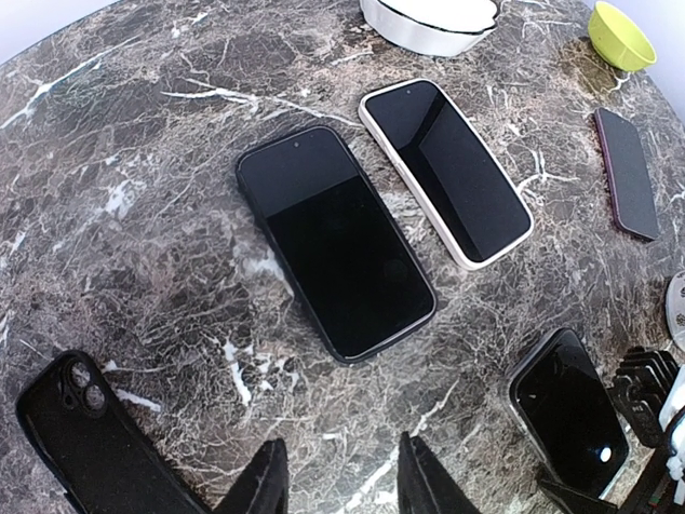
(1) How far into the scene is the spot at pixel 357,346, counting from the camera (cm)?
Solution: ~21.1 centimetres
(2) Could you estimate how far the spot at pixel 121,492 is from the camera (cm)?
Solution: ~16.6 centimetres
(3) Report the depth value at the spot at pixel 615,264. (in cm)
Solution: ~27.2 centimetres
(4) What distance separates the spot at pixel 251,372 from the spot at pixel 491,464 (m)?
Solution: ~0.170 metres
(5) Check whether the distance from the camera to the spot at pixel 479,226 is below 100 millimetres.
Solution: no
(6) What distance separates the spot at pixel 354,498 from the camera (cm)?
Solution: ~19.3 centimetres
